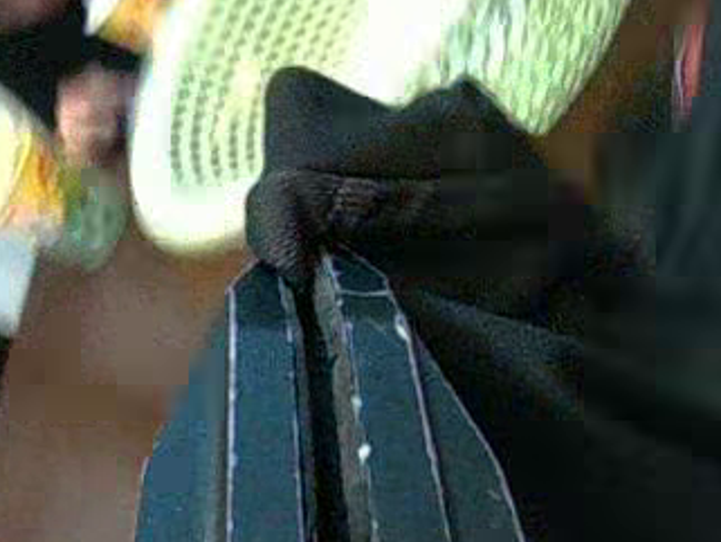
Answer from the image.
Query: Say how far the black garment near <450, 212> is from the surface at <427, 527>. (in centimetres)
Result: That's roughly 5.6 centimeters.
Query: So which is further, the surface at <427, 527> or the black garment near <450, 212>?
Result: The black garment near <450, 212>.
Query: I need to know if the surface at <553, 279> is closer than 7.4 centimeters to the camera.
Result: No.
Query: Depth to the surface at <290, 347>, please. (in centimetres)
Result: About 8.2 centimeters from the camera.
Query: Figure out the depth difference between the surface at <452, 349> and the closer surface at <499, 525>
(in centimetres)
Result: The surface at <452, 349> is farther by 3.8 centimeters.
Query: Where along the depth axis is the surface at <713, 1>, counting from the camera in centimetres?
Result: Close to 23.3 centimeters.
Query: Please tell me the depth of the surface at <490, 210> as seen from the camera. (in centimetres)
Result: Around 12.2 centimeters.
